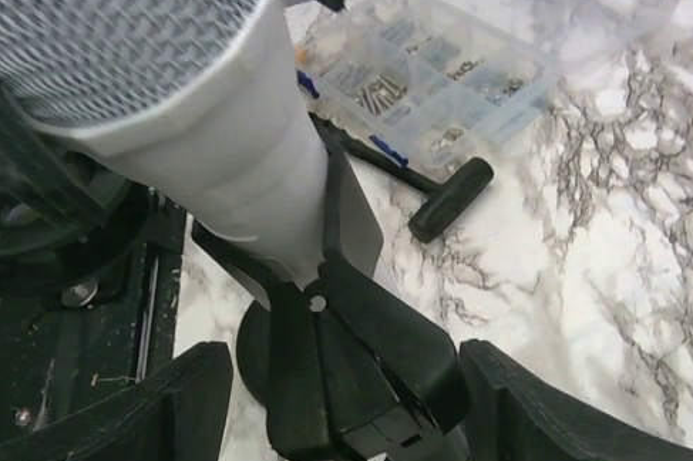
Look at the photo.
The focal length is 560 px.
The arm's lateral step to align the jaws with the white mic is 23 millimeters left.
